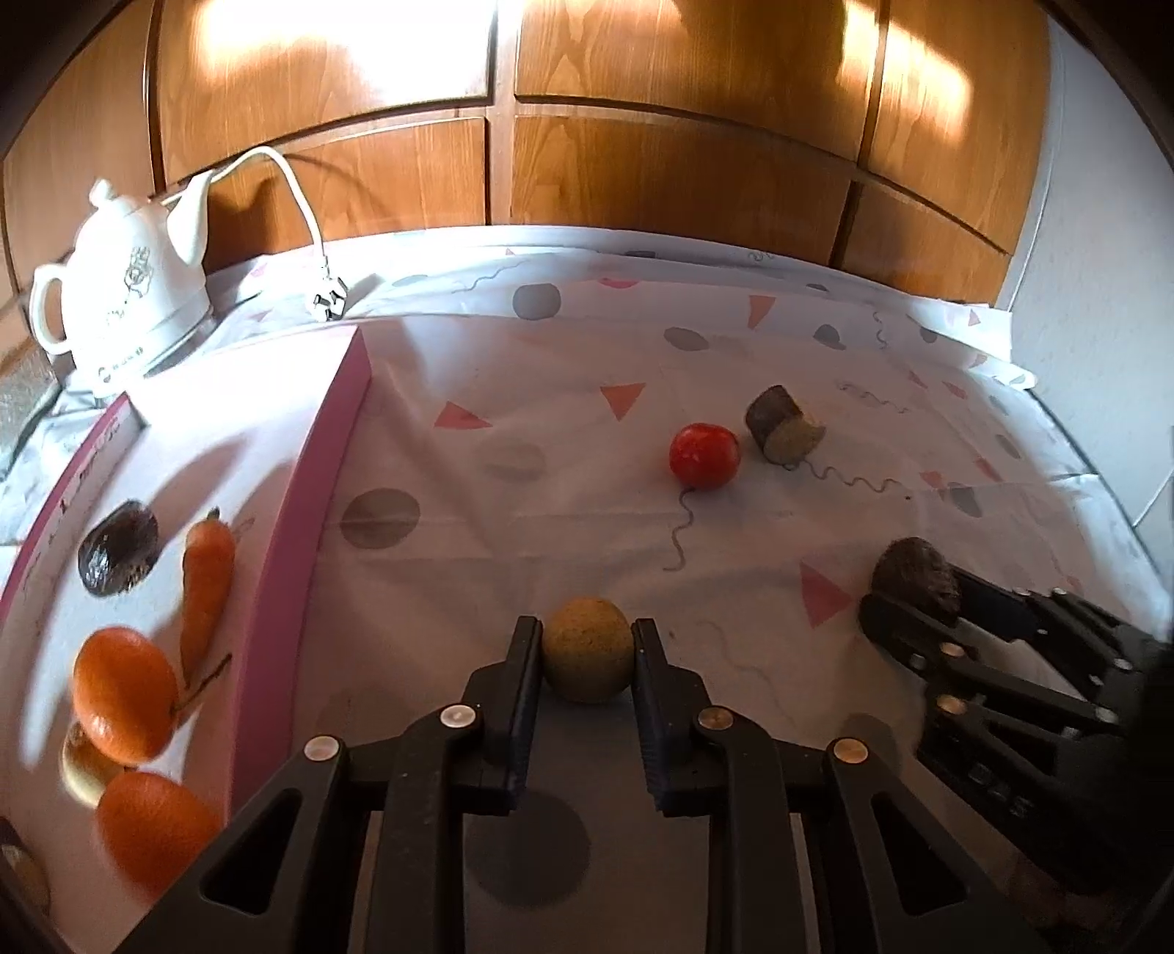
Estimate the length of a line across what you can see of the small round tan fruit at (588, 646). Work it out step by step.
True size ≈ 2.8 cm
Endpoints: (588, 596), (588, 704)
Apparent size = 704 - 596 = 108 px
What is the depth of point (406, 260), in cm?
33.5
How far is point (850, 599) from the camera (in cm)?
14.7
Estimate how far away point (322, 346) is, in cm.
19.1
